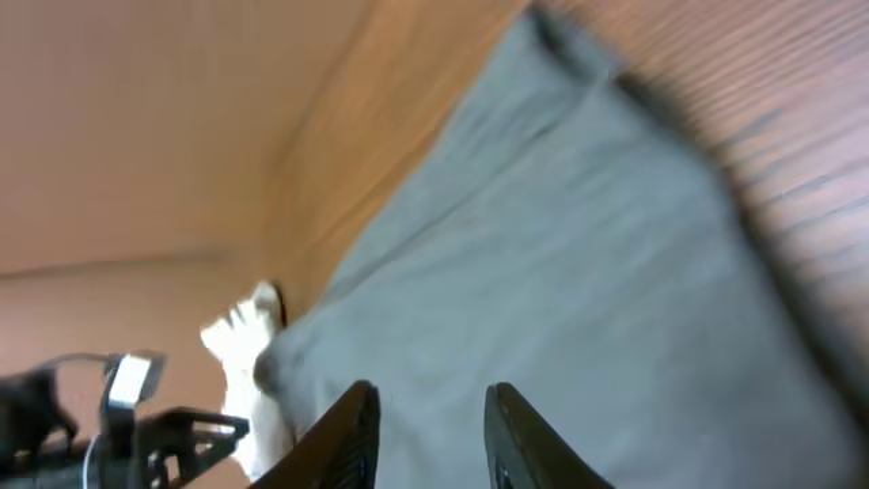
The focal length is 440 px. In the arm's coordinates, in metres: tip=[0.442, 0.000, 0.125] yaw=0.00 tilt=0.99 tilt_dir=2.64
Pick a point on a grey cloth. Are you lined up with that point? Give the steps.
Grey cloth: pixel (550, 272)
Going straight down, the gripper lands at: (700, 328)
Offset right in the image ~ -0.075 m
Offset up in the image ~ 0.018 m
Image right, in the arm's axes = (cos(yaw), sin(yaw)) = (cos(0.00), sin(0.00)) = (1.000, 0.000)
Image up, in the arm's axes = (-sin(yaw), cos(yaw)) = (0.000, 1.000)
Move = offset right * image right + offset up * image up = -0.075 * (1.000, 0.000) + 0.018 * (0.000, 1.000) = (-0.075, 0.018) m
Target = tip + move = (0.442, 0.000) + (-0.075, 0.018) = (0.367, 0.018) m
Length of the move = sqrt((-0.075)**2 + 0.018**2) = 0.077 m
Lined up (within 0.02 m)? 0.077 >= 0.02, so no
